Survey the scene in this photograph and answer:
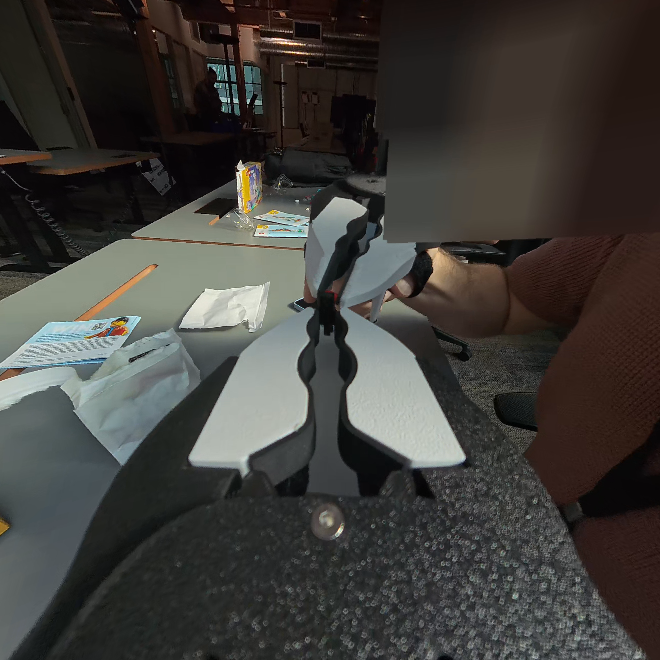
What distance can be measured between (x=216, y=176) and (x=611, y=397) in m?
5.138

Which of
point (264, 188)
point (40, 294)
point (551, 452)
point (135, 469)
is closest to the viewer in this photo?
point (135, 469)

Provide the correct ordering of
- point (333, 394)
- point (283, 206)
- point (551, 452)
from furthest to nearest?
point (283, 206), point (333, 394), point (551, 452)

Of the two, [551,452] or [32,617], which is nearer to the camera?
[32,617]

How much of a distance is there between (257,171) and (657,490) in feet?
4.097

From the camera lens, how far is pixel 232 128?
4897 mm

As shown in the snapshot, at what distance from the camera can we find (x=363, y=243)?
195 millimetres

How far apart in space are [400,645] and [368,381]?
0.055m

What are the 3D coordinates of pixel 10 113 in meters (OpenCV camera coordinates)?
(-2.782, -1.879, 2.409)

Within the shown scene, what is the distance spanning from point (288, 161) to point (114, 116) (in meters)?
5.376

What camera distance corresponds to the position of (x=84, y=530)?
0.226 metres

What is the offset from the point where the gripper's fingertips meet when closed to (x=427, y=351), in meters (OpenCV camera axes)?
(0.157, 0.043, 0.301)

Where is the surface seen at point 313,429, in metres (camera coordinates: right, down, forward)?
(-0.004, 0.026, 0.074)

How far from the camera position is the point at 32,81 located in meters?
3.664

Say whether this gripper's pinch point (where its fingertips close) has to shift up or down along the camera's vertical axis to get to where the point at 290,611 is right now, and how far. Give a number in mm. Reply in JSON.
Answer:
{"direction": "down", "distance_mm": 50}

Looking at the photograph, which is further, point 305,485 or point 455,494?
point 305,485

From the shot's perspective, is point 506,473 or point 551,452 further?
point 551,452

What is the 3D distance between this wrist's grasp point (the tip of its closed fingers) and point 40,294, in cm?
64.2

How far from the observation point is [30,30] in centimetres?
358.8

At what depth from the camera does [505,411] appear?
500mm

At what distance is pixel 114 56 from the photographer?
450.8 centimetres

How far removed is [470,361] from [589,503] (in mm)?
1490

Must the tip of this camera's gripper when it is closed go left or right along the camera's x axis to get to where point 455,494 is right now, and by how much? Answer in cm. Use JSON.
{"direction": "right", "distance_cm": 2.6}

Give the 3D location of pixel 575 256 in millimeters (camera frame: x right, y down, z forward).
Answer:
(264, -79, 298)

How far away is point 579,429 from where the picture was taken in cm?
22.4

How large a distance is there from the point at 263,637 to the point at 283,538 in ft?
0.038

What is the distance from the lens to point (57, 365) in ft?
1.208
